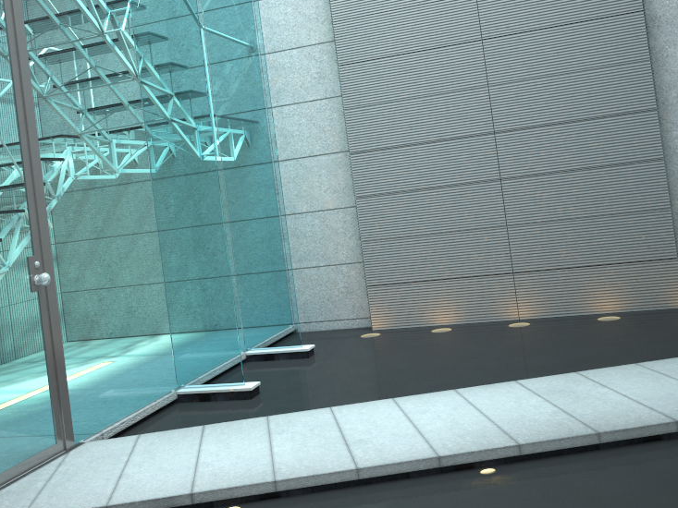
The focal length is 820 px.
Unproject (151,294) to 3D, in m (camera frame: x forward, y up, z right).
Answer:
(4.13, -0.20, -0.95)

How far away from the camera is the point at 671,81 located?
5279 mm

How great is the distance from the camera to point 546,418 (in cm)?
304

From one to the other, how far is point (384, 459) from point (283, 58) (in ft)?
12.6

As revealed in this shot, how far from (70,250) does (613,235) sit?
11.2ft

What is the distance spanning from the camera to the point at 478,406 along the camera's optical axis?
130 inches

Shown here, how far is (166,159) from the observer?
13.8 ft

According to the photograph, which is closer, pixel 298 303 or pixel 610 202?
pixel 610 202

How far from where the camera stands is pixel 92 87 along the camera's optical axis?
12.3 ft

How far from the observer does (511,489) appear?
101 inches

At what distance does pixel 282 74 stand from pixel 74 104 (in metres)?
2.56

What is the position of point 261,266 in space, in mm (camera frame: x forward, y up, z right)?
(5124, -77, -486)

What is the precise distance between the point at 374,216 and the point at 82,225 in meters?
2.51

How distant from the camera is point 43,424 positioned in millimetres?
3233

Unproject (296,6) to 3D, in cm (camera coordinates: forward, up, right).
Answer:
(588, 181, -31)

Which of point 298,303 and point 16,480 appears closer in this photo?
point 16,480

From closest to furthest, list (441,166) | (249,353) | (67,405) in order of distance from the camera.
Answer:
(67,405), (249,353), (441,166)

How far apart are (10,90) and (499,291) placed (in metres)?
3.44

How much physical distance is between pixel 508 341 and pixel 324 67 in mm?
2371

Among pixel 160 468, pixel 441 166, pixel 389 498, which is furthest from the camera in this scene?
pixel 441 166

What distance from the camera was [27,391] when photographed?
315 cm

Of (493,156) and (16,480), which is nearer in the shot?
(16,480)

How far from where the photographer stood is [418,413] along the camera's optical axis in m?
3.31
